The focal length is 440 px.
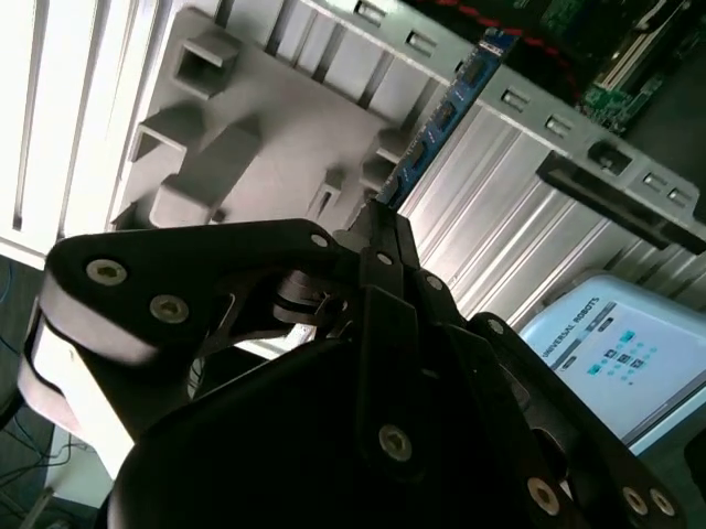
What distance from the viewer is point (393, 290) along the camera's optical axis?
111 mm

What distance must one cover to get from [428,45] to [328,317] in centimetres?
11.4

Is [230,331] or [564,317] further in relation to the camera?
[564,317]

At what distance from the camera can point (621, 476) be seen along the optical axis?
88mm

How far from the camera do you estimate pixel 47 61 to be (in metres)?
0.332

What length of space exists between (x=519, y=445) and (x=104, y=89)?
38.7 centimetres

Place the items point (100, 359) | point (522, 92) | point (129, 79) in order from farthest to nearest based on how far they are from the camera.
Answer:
1. point (129, 79)
2. point (522, 92)
3. point (100, 359)

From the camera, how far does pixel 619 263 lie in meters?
0.408

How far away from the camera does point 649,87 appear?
1.021 feet

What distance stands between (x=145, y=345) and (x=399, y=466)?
43mm

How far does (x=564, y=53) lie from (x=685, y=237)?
119 millimetres

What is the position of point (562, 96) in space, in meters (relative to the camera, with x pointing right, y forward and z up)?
(0.092, 0.189, 0.072)

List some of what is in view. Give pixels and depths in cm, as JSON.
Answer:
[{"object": "ram", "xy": [452, 105], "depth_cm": 15.7}]

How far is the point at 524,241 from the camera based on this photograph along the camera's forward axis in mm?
400

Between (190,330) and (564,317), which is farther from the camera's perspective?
(564,317)

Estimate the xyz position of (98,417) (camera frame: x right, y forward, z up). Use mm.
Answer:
(-41, 71, -26)

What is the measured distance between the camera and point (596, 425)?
100mm

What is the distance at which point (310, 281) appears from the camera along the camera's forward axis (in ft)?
0.363
